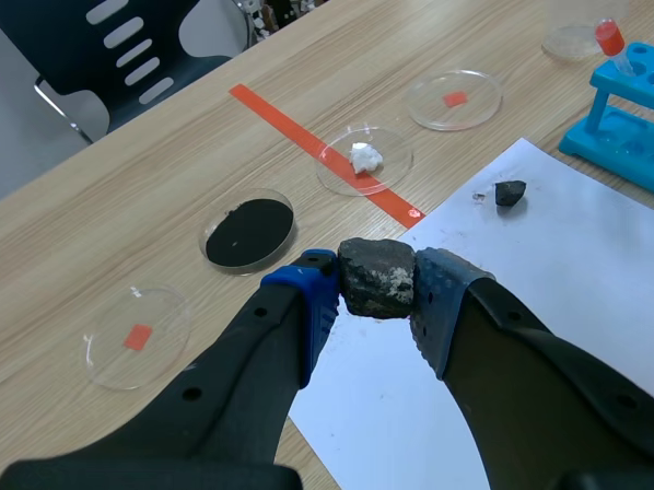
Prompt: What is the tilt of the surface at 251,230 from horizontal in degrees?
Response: 3°

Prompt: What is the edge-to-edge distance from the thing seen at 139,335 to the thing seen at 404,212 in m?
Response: 0.21 metres

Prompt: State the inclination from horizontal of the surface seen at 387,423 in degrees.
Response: 0°

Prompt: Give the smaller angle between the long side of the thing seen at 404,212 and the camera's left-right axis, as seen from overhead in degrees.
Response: 53°

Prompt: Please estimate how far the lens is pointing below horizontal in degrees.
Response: 51°

